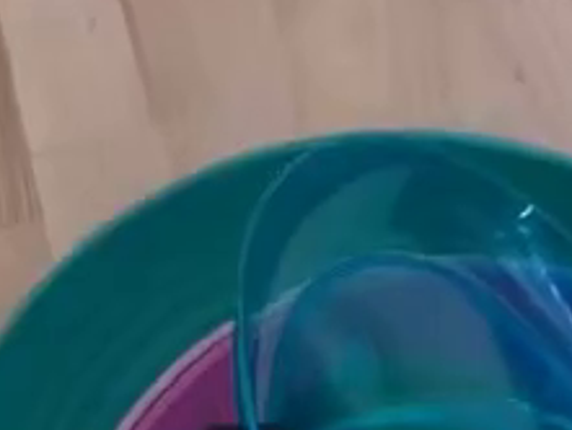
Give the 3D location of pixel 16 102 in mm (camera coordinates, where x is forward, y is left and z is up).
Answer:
(285, 94, 39)

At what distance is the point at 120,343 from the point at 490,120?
136 mm

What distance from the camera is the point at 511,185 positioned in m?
0.218

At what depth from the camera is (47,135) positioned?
0.282 m

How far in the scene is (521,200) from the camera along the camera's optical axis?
216mm

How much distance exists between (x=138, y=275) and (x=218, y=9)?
108 millimetres

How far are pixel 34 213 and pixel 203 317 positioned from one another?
8.3 centimetres

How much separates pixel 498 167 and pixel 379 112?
6.9cm

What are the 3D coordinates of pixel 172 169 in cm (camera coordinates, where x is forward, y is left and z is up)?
(27.8, 3.8, 1.5)

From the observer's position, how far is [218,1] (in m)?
0.290

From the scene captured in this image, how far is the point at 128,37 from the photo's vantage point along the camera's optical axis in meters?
0.289

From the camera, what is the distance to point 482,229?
0.208 m

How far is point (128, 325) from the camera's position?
0.740 ft

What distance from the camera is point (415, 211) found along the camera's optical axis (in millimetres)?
207

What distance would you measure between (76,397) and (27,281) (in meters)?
0.063

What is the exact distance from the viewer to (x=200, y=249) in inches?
8.93

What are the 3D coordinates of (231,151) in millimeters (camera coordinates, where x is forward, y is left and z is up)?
(279, 19, 20)
